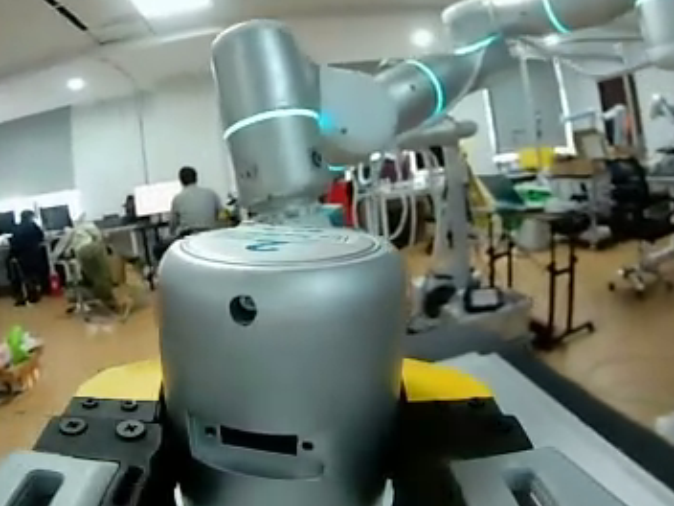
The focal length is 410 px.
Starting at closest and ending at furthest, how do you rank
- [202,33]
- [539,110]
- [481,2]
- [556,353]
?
[481,2] → [556,353] → [202,33] → [539,110]

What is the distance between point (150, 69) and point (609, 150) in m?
5.005

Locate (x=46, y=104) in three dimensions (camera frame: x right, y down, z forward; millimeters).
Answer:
(-3604, -1740, 3848)

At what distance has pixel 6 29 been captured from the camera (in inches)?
82.37

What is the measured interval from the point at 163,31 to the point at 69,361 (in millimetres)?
3060

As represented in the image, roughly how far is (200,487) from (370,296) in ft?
0.185

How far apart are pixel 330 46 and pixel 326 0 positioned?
1.043 m

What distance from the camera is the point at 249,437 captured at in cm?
7.1

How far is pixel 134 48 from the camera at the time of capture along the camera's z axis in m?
3.198

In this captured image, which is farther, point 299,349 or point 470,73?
point 470,73

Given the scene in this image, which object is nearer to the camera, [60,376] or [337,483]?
[337,483]

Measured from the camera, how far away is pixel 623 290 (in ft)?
7.819

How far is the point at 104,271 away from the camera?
10.139ft

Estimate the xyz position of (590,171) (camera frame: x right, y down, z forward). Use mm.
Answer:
(2489, -674, 3332)

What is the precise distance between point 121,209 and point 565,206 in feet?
14.934

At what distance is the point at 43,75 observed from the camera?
10.126 feet

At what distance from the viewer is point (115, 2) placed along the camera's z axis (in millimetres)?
2369

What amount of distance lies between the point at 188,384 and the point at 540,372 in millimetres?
528

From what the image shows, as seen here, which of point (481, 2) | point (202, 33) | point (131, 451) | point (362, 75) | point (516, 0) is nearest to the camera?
point (131, 451)

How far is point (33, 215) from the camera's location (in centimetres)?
399.5

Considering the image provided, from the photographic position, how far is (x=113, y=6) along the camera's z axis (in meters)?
2.423

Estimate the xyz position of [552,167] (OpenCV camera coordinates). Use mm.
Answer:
(2430, -850, 4009)

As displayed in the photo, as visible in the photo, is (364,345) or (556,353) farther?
(556,353)
